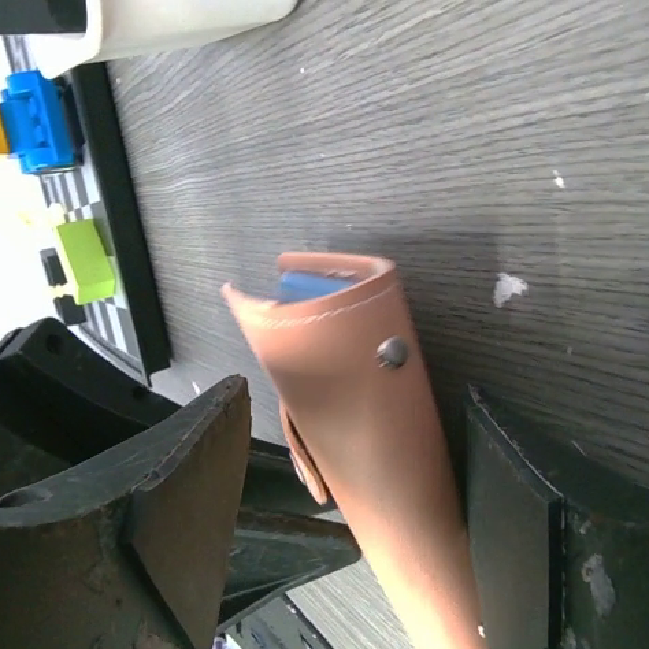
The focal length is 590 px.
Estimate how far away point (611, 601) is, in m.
0.06
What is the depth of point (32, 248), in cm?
63.1
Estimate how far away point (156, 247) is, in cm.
36.4
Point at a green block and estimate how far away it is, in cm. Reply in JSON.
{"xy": [84, 259], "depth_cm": 38.9}
